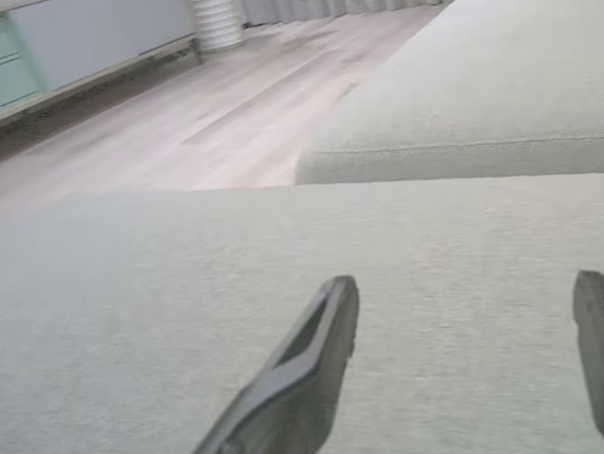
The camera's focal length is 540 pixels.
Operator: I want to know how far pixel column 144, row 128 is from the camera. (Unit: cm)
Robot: Approximately 232 cm.
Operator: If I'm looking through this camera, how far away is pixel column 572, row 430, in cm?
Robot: About 17 cm.
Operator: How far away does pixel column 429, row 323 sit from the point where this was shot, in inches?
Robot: Pixel column 429, row 323 sits about 10 in away.
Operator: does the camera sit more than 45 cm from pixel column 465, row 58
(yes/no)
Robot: yes
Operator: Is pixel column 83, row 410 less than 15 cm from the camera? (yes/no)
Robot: no
